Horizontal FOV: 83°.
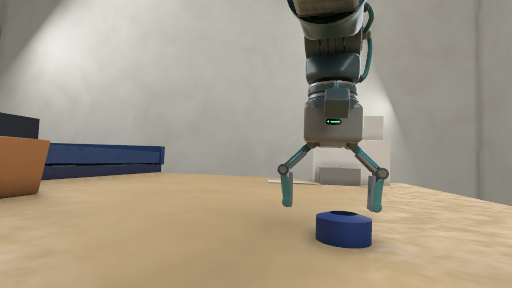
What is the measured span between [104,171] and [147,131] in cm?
132.8

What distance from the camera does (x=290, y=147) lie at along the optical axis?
7.967ft

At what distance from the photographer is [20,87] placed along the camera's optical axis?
2.889 m

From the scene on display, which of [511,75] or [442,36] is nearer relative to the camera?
[511,75]

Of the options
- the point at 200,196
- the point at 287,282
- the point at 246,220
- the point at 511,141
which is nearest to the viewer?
the point at 287,282

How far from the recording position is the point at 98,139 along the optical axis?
271.6 centimetres

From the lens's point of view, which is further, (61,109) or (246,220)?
(61,109)

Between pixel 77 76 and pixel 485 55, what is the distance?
3.484 m

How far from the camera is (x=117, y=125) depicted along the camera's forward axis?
2.694m

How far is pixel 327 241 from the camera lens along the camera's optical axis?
354 mm

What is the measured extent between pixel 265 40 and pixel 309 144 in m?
2.329

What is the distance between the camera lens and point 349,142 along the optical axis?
357 mm

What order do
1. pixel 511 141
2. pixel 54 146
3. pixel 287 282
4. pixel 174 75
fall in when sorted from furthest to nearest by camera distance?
pixel 174 75, pixel 511 141, pixel 54 146, pixel 287 282

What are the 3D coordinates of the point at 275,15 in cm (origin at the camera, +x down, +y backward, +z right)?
(-111.5, -252.0, 16.9)

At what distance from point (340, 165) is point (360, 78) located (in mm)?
1133

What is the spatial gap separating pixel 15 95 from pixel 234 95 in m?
2.238

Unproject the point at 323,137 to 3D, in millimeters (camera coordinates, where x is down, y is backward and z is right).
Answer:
(-8, -357, 83)

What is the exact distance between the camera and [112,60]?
9.004 ft

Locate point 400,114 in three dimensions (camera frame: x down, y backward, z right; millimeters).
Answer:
(-234, -2307, 1148)

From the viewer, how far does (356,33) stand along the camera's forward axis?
0.348 meters

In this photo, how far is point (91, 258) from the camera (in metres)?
0.278

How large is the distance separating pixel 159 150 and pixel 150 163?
0.105 m

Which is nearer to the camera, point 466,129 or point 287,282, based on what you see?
point 287,282
